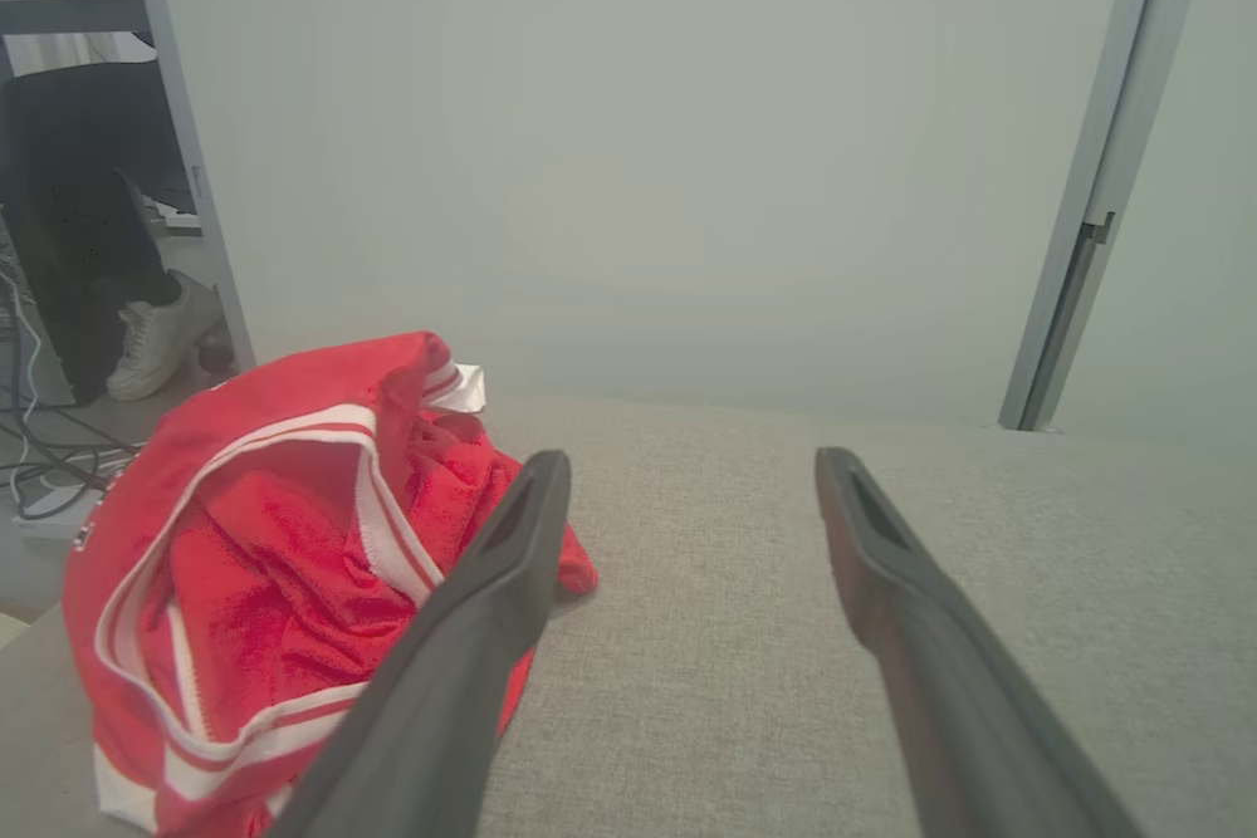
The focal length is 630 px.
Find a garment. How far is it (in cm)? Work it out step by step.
Position in the image: (287, 519)
Endpoints: (97, 784), (420, 333)
Size in pixels = √((420 - 97)² + (784 - 333)²) = 555 px
True size ≈ 18.3 cm
Distance from the camera = focal length · true size / size in pixels = 630 · 18.3 / 555 = 20.8 cm
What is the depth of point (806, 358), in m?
0.73
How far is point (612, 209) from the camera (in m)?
0.67
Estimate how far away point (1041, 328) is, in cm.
70.8
